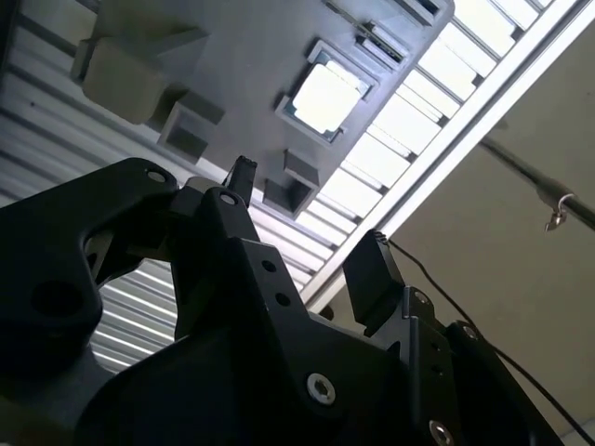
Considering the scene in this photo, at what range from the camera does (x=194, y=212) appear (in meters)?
0.108

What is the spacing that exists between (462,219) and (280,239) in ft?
3.643

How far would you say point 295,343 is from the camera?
6.9 cm

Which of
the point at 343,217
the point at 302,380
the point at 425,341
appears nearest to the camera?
the point at 302,380

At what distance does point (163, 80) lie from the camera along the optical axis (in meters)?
0.165

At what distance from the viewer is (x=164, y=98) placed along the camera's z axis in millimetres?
295

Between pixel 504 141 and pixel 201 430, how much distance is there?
1324 millimetres

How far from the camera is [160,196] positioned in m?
0.099

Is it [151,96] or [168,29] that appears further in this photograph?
[168,29]

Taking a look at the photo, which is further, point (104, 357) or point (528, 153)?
point (528, 153)

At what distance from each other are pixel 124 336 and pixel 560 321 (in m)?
1.801

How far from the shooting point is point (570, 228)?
4.362 feet

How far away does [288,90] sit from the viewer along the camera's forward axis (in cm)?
29.2

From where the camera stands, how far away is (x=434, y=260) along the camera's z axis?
1.400m

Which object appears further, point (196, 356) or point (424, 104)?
point (424, 104)

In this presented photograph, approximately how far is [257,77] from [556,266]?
1568 mm

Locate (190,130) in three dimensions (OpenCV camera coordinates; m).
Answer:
(-0.090, -0.077, 0.309)

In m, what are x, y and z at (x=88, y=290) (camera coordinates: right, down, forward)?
(-0.035, 0.012, 0.062)

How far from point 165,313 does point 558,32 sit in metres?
0.459

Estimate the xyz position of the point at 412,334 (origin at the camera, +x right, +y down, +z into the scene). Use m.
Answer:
(0.030, 0.029, 0.095)

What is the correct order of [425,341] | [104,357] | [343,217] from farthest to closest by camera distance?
[104,357] > [343,217] > [425,341]

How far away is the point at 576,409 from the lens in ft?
6.500

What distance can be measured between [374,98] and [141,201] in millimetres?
244
